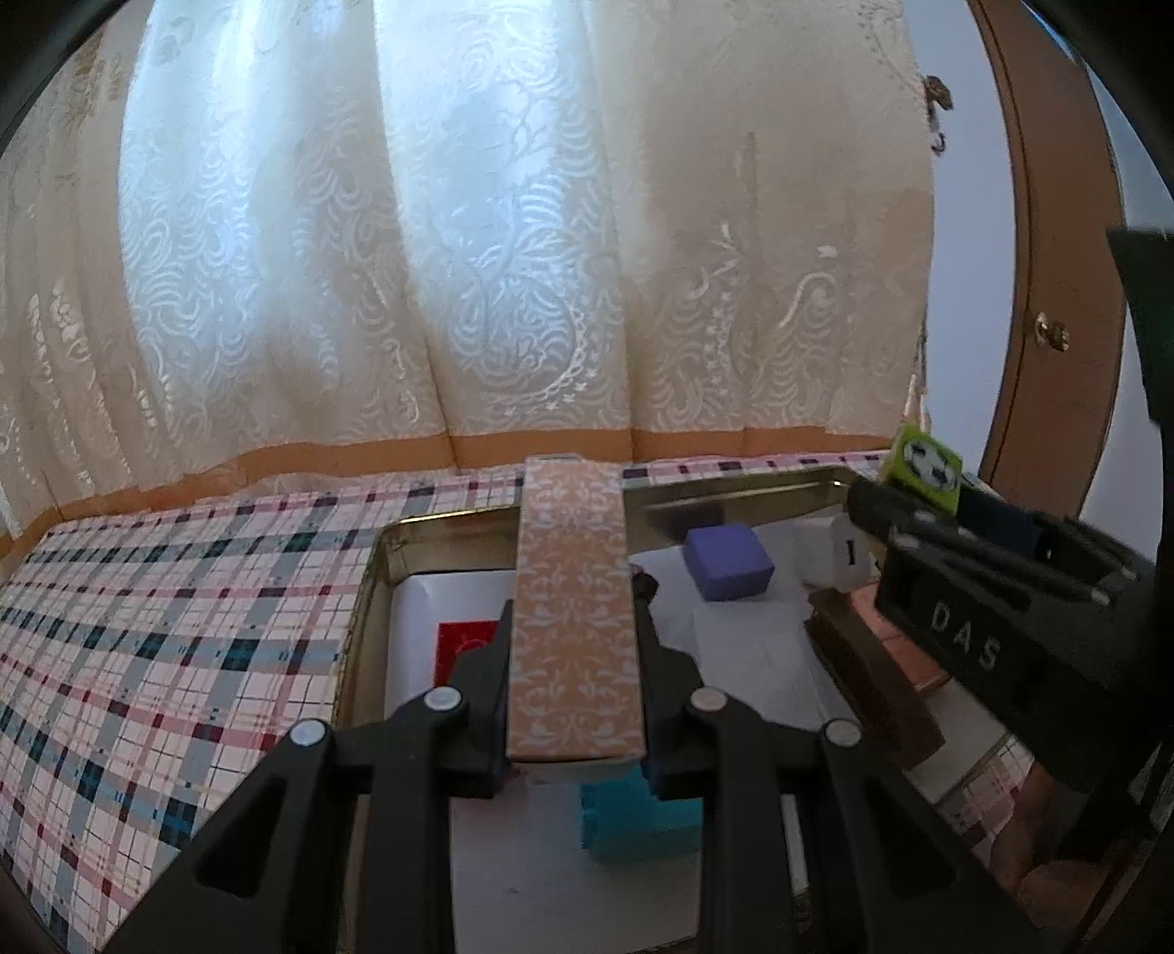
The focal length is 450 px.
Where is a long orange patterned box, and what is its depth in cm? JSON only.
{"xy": [572, 654], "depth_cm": 8.4}
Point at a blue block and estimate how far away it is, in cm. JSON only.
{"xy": [727, 561], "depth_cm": 22.2}
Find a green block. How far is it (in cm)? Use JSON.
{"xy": [919, 465], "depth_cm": 12.9}
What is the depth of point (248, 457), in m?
0.345
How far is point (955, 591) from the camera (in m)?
0.066
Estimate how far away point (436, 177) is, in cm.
23.9
